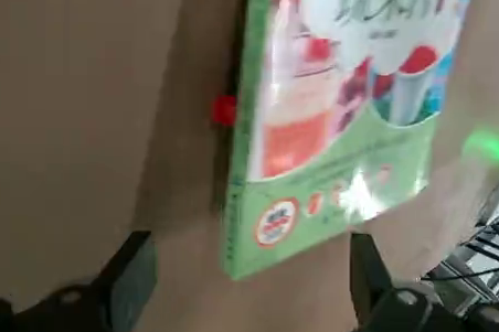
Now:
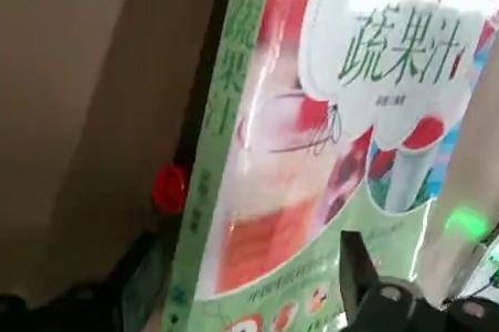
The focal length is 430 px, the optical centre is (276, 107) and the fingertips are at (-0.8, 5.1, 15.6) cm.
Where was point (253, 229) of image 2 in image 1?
[284, 133]
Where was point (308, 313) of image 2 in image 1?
[332, 203]
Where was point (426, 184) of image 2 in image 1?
[427, 102]
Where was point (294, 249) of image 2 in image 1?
[316, 151]
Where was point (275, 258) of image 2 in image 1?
[302, 156]
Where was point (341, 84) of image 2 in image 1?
[338, 25]
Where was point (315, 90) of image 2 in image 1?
[317, 32]
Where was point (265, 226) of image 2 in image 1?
[292, 131]
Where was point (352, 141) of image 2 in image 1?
[354, 68]
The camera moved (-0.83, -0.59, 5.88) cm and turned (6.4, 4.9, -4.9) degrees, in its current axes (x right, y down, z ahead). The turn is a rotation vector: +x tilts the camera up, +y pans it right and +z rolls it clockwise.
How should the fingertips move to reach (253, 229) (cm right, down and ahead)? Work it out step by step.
Same point in image 1: (284, 133)
Lens distortion: small
With the camera's turn undone = (284, 133) rotated by (-6.4, -4.9, 4.9) degrees = (243, 181)
Disparity in y = 181 - 229 = -48 px
Pixels from centre = 181 - 107 = 74 px
Depth = (focal length * move down - pixels from centre * move ahead) / disparity = (430 * (-0.59) - 74 * 5.88) / (-48) = (-253.7 - 435.12) / (-48) = -688.82 / (-48) = 14.4 cm
Right of the camera = (x - centre x) * depth / focal length = (253 - 276) * 14.4 / 430 = -0.8 cm
Down from the camera = (y - centre y) * depth / focal length = (229 - 107) * 14.4 / 430 = 4.1 cm
Offset = (right, down, depth) - fingertips = (-0.8, 4.1, 14.4) - (-0.8, 5.1, 15.6) = (0.0, -1.0, -1.2) cm
Would the fingertips close on that exact spot? maybe
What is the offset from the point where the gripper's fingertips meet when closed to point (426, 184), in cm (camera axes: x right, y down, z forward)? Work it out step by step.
Same point in image 1: (427, 102)
Lens distortion: small
With the camera's turn undone = (427, 102) rotated by (-6.4, -4.9, 4.9) degrees = (385, 161)
Disparity in x = 385 - 426 = -41 px
Pixels from centre = 385 - 276 = 109 px
Depth = (focal length * move right - pixels from centre * move ahead) / disparity = (430 * (-0.83) - 109 * 5.88) / (-41) = (-356.9 - 640.92) / (-41) = -997.82 / (-41) = 24.3 cm
Right of the camera = (x - centre x) * depth / focal length = (426 - 276) * 24.3 / 430 = 8.5 cm
Down from the camera = (y - centre y) * depth / focal length = (184 - 107) * 24.3 / 430 = 4.4 cm
Offset = (right, down, depth) - fingertips = (8.5, 4.4, 24.3) - (-0.8, 5.1, 15.6) = (9.3, -0.7, 8.7) cm
Would the fingertips close on that exact spot? no
